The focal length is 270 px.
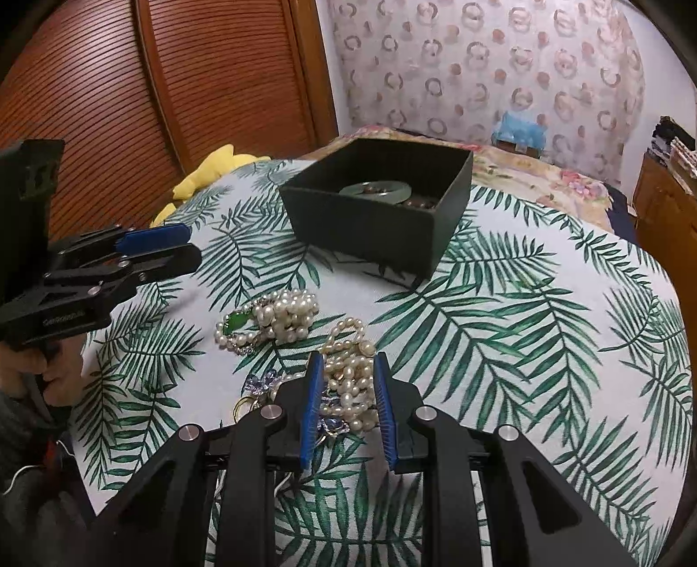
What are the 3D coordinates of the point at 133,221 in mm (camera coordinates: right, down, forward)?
(-746, -226, 708)

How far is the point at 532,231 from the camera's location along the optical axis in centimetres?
20.9

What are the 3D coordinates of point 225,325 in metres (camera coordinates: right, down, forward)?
(-0.089, 0.030, 0.181)

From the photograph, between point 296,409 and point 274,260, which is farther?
point 274,260

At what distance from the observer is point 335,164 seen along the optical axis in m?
0.25

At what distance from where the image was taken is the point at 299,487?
0.11m

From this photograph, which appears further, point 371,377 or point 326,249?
point 326,249

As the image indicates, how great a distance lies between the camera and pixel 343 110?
2038 mm

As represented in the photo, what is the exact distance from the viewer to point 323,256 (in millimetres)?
225

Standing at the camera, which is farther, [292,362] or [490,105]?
[490,105]

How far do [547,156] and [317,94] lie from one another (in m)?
1.56

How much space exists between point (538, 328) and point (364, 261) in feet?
0.46

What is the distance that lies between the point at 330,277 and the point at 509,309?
5.21 inches

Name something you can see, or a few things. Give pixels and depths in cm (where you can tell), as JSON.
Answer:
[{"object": "black open box", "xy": [376, 225], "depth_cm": 17.7}, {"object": "green bangle", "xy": [375, 189]}, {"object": "slatted wooden door", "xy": [130, 106]}]

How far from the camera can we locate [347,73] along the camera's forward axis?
5.731 ft

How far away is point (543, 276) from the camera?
0.17 meters

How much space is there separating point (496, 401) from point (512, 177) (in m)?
1.08

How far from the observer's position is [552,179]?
85.8cm
